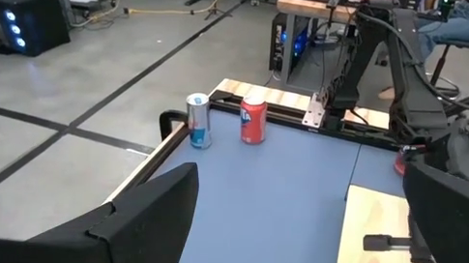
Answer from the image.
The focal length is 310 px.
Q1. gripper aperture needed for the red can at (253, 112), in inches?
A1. Close to 2.4 inches.

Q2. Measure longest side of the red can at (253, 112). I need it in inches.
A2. Around 4.9 inches, longest side.

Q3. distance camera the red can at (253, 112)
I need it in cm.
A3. Its depth is about 77.7 centimeters.

